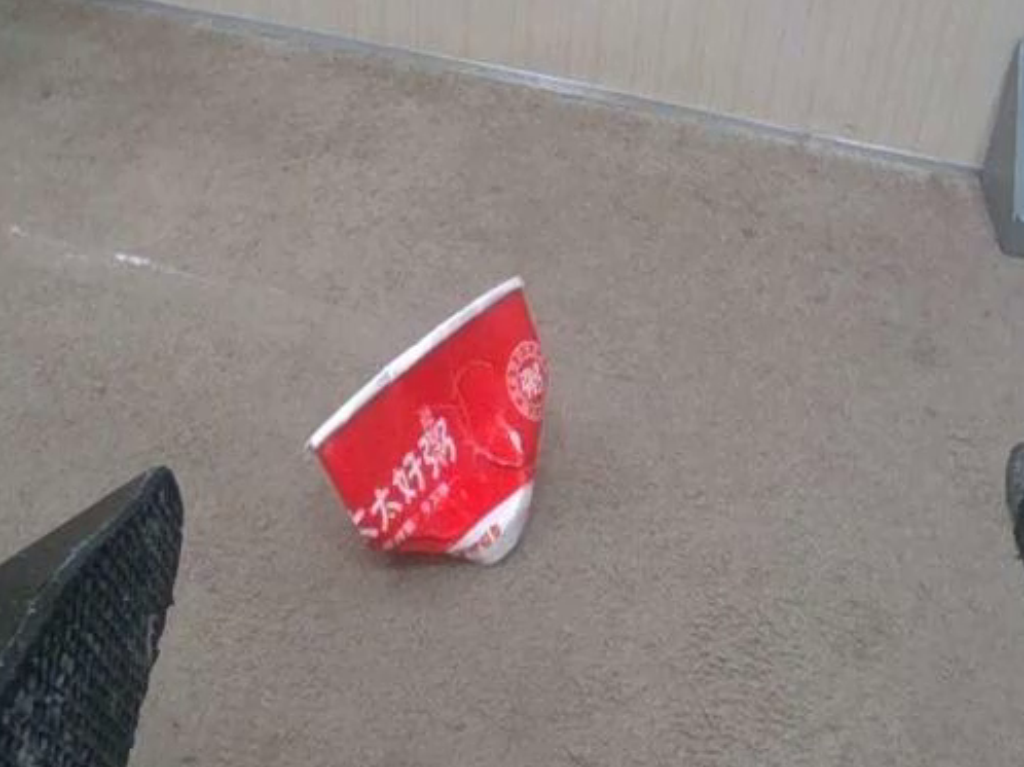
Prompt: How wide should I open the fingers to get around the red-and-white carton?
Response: 135 millimetres

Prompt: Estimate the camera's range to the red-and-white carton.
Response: 575 millimetres

